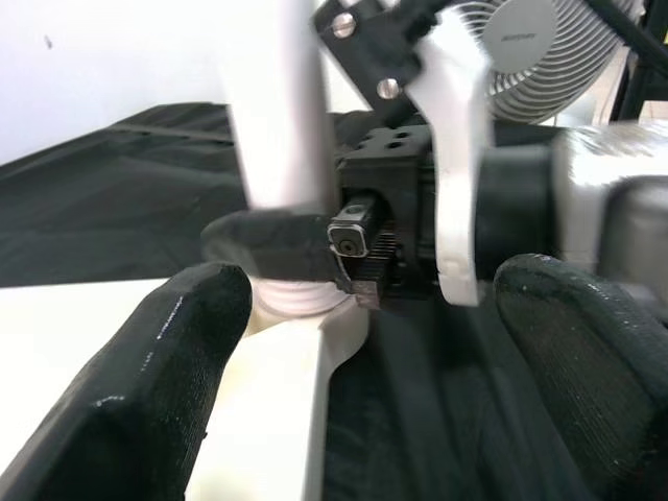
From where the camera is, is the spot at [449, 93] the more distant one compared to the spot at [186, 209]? no
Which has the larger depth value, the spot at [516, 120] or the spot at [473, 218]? That would be the spot at [516, 120].
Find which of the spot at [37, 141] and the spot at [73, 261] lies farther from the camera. That would be the spot at [37, 141].
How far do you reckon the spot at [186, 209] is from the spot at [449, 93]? About 10.6 in.
